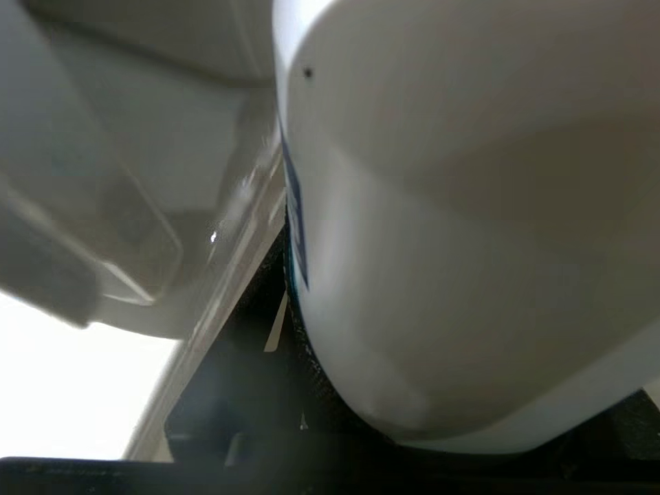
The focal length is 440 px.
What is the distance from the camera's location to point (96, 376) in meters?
0.142

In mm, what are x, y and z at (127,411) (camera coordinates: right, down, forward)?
(-63, 51, 141)

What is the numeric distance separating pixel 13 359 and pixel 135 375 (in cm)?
3.7

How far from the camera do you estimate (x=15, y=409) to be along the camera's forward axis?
140 millimetres

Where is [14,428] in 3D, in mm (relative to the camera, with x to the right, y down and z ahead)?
(-95, 55, 139)

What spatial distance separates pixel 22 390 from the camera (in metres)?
0.141

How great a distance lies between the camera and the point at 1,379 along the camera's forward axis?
0.141 metres

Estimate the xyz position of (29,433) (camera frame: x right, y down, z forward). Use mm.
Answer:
(-91, 56, 139)

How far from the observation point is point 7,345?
0.143 m

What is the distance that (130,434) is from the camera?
14.1 cm

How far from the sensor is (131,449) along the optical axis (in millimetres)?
142

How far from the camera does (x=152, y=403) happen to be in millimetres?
145

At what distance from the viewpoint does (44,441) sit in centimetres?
13.8

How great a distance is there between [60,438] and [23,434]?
0.036 ft
